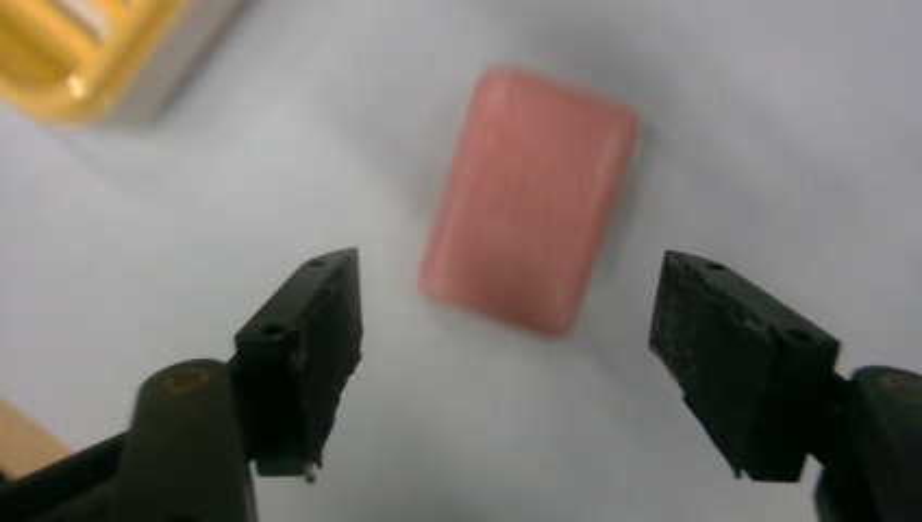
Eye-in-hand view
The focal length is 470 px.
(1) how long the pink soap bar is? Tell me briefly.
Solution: That's around 7.3 centimetres.
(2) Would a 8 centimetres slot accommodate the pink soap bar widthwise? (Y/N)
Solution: Y
